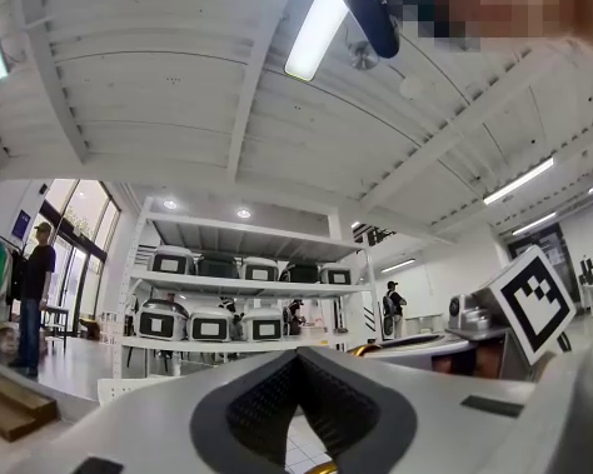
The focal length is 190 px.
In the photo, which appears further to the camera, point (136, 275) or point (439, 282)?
point (439, 282)

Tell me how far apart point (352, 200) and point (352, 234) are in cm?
59.3

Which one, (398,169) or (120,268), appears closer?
(398,169)

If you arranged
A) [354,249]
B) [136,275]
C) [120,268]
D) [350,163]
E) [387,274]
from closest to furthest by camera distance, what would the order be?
[136,275], [354,249], [350,163], [120,268], [387,274]

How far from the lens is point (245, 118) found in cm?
145.1

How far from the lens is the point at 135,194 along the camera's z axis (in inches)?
158.75

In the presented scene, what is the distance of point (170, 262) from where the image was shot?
117.0 centimetres

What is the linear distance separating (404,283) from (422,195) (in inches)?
137.27

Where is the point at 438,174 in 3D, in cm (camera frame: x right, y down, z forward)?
(203.4, -94.0, 234.4)

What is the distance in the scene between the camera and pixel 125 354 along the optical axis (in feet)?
6.998

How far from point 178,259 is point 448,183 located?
3581mm

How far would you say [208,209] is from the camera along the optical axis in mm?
4146

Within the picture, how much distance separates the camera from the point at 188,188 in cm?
196.0

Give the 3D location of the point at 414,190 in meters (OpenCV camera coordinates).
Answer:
(1.847, -0.756, 2.706)

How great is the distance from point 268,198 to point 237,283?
138.9 centimetres

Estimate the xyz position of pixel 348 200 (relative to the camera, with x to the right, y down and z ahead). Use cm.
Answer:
(78.8, -55.9, 283.3)

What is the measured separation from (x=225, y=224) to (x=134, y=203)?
4.998 metres

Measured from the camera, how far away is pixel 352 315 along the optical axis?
77.36 inches

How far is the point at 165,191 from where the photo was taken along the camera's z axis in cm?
396.3

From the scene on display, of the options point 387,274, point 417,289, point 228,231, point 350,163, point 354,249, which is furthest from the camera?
point 387,274

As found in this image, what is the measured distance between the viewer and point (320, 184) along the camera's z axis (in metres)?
2.579

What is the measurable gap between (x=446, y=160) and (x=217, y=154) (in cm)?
285.8

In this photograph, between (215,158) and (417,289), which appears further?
(417,289)
